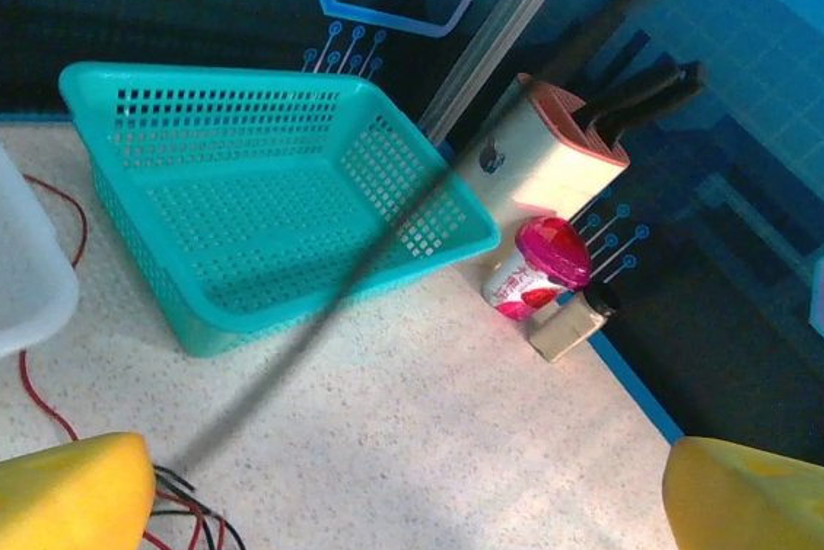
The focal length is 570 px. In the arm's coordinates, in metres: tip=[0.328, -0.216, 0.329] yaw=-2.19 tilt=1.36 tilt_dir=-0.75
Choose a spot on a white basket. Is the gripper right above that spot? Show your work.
White basket: pixel (5, 282)
Spot straight below the gripper: below the image
Gap right in the image ≈ -0.133 m
Gap up in the image ≈ 0.190 m
Image right, in the arm's axes = (cos(yaw), sin(yaw)) = (cos(-2.19), sin(-2.19)) = (-0.580, -0.814)
Image up, in the arm's axes = (-sin(yaw), cos(yaw)) = (0.814, -0.580)
Move = gap right × image right + gap up × image up = -0.133 × (-0.580, -0.814) + 0.190 × (0.814, -0.580) = (0.232, -0.002) m
New position = tip + move = (0.328, -0.216) + (0.232, -0.002) = (0.560, -0.218) m
Length of the move = √(0.232² + (-0.002)²) = 0.232 m
Lined up (within 0.02 m)? 0.232 ≥ 0.02, so no
